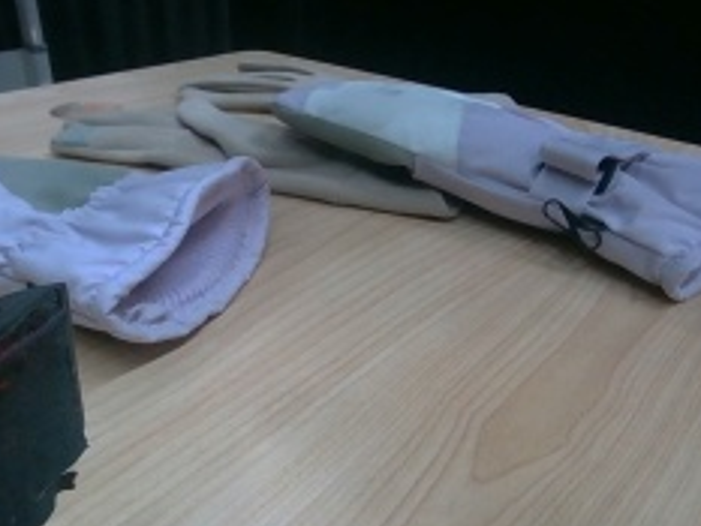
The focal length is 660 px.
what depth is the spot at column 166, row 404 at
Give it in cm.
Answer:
roughly 19.7 cm
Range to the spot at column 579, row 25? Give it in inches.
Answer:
roughly 22.9 in
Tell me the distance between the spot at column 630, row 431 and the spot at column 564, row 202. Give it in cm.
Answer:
roughly 11.6 cm
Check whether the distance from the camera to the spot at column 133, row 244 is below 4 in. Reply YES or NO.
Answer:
NO
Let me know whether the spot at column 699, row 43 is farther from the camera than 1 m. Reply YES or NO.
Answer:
NO
